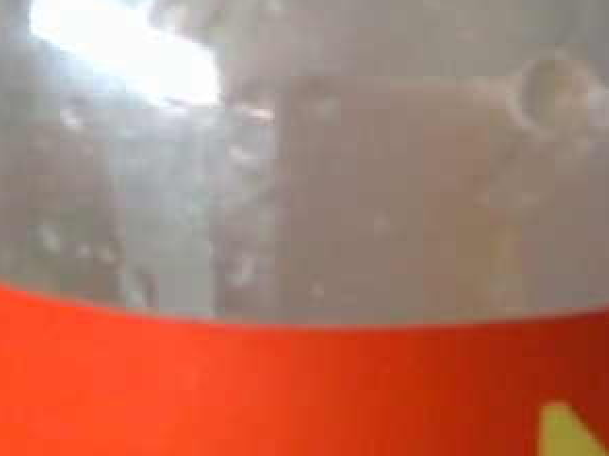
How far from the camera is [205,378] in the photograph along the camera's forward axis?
0.102 feet

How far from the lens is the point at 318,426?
3.1 centimetres

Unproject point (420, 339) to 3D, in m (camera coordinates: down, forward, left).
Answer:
(0.004, 0.030, -0.004)

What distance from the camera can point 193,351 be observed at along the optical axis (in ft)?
0.10

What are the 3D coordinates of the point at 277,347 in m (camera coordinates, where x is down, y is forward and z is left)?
(0.004, 0.030, 0.001)

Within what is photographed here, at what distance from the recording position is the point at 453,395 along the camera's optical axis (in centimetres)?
3.0

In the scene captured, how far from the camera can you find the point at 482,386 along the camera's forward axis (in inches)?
1.18

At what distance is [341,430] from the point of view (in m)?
0.03

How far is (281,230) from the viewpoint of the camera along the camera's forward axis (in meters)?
0.04

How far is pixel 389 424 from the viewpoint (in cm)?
3.0

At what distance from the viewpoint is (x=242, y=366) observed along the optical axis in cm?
3.1
